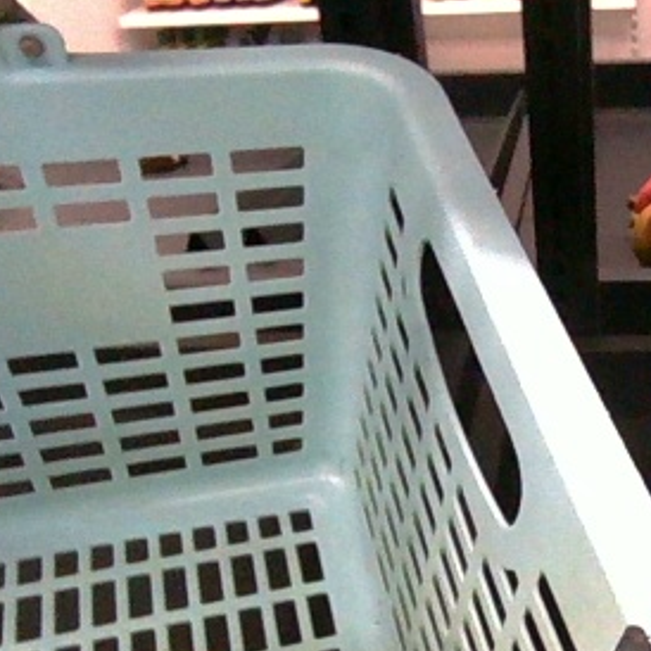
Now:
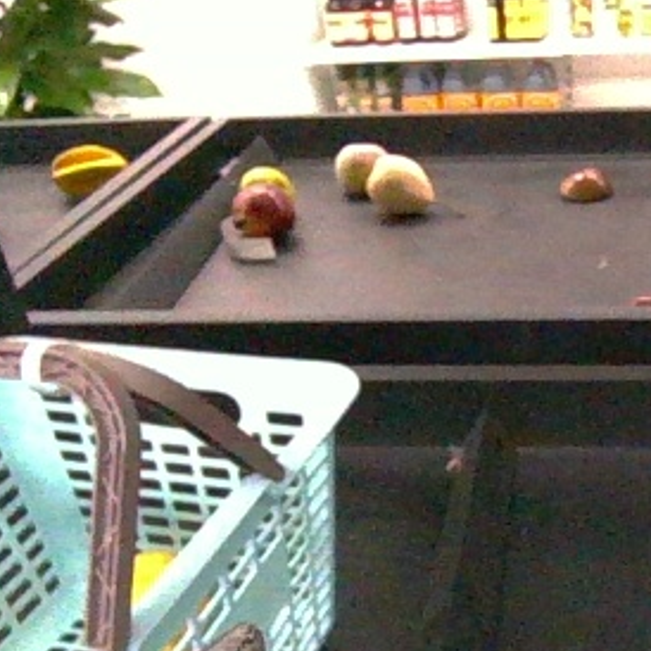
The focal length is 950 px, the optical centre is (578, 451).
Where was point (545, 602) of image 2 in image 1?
hidden
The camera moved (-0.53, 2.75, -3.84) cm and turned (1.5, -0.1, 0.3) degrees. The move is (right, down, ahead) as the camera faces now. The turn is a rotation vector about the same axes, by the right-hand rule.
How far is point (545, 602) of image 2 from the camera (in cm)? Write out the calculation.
Match in image 1: hidden, so can't triangulate
Depth by eye ≈ 68.3 cm
